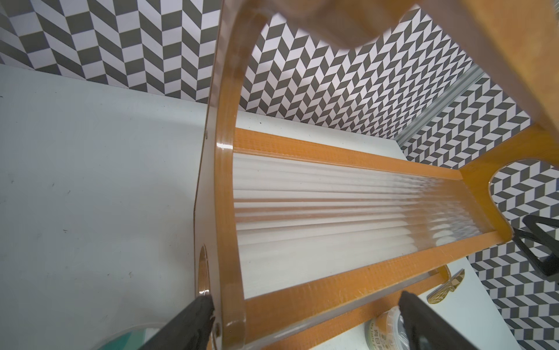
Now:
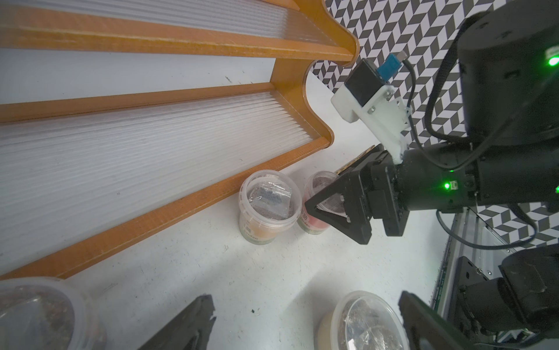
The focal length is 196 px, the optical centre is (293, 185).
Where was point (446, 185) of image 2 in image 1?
out of view
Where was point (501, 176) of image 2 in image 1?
out of view
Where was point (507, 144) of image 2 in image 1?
out of view
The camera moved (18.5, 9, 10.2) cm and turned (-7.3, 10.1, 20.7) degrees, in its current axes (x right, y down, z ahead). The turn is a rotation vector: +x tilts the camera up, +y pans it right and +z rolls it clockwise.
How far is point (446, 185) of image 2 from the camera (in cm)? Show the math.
In image 1: out of view, so can't triangulate
Depth ≈ 16.1 cm
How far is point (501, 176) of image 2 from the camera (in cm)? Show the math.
In image 1: out of view, so can't triangulate
Depth ≈ 13.9 cm
